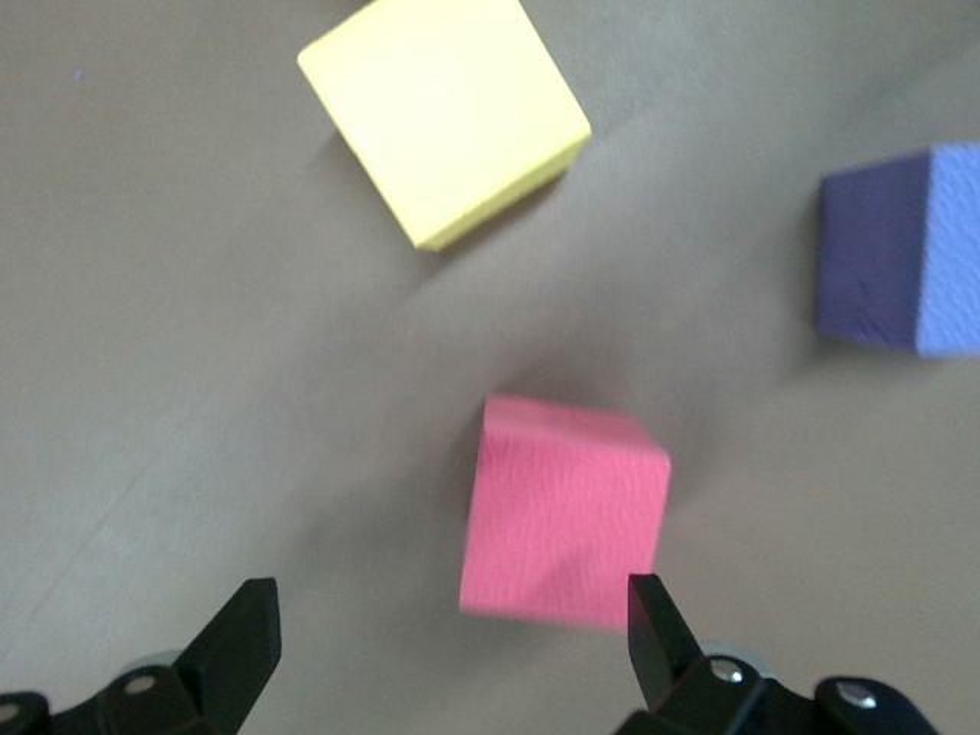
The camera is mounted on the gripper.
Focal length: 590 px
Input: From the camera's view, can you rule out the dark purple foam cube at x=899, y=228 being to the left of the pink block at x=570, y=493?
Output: Yes
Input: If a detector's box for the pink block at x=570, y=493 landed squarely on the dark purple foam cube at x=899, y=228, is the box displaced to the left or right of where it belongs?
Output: Right
